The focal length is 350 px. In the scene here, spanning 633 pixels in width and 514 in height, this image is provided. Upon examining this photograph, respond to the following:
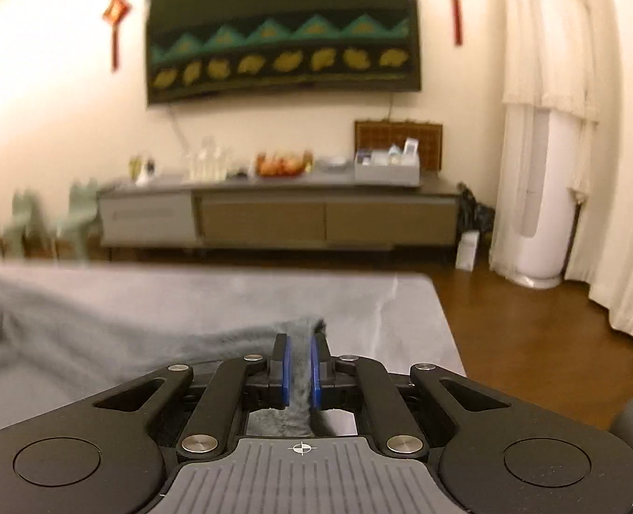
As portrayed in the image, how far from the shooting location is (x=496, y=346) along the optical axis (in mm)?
1081

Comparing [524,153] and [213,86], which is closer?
[524,153]

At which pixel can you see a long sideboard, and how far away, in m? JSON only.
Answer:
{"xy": [279, 213], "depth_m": 1.469}

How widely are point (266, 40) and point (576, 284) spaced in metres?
1.932

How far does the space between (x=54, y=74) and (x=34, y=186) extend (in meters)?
0.856

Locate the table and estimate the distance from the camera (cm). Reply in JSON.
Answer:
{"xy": [410, 306], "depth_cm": 48.2}

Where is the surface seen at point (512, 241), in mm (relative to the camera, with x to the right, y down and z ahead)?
(867, -77, 1376)

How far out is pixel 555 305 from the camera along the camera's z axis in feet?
4.239

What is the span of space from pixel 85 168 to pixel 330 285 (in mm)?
2110

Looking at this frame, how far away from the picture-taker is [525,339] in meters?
1.104

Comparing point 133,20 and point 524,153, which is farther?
point 133,20

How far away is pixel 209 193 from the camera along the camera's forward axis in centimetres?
148.0

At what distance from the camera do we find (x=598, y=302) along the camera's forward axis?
113.9 cm

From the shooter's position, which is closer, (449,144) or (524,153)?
(524,153)

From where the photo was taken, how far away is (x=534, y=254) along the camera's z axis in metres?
1.314

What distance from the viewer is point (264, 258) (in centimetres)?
170.0

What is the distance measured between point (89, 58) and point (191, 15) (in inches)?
32.47

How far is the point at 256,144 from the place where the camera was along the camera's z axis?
1.732 meters

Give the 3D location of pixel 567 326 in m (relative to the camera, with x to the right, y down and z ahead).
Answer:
(1.031, 0.269, 1.142)
